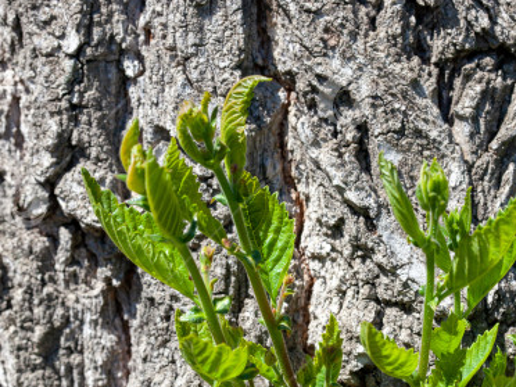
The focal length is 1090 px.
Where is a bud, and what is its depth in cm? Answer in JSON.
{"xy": [196, 131], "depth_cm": 31.5}
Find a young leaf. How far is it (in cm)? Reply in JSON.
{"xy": [268, 232], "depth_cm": 36.2}
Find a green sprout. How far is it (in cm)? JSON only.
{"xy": [269, 376], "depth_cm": 36.8}
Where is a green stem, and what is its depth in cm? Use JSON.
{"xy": [273, 325], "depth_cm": 35.8}
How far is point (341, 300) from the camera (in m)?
0.421
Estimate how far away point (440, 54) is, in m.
0.426
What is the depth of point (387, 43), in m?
0.420
